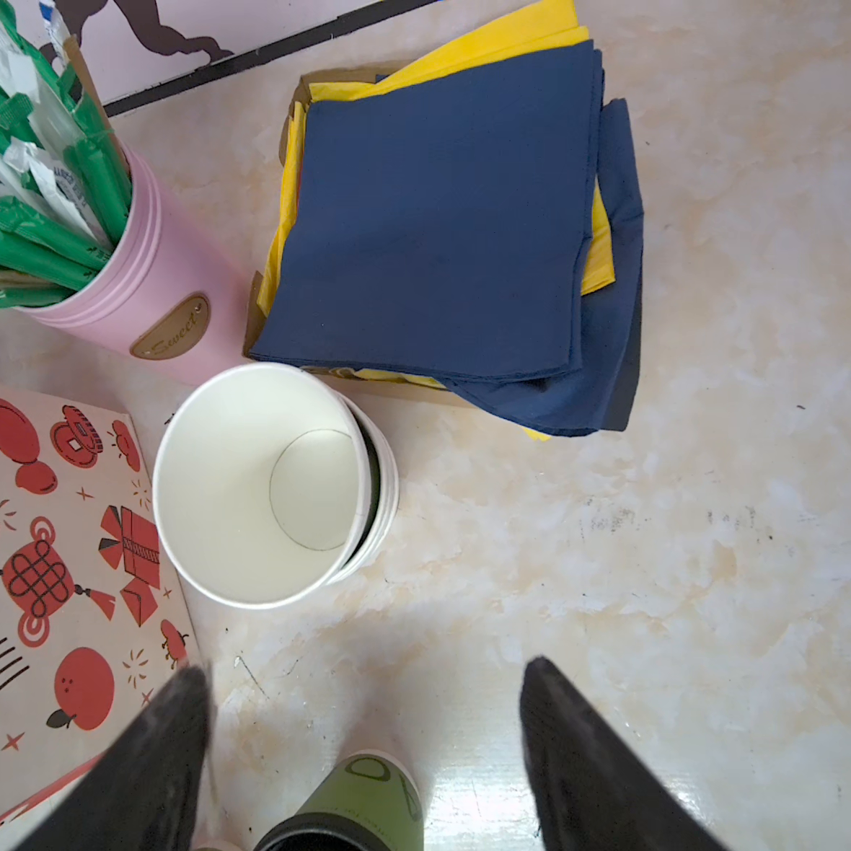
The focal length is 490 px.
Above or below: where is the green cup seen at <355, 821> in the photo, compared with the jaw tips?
In the photo, the green cup seen at <355, 821> is below the jaw tips.
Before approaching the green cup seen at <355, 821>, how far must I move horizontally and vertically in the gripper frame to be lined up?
Go 1 mm to the left and 174 mm down.
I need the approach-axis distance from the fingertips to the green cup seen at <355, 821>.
Still 59 mm.
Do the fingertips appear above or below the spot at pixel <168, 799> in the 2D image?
The fingertips appear above the spot at pixel <168, 799> in the 2D image.
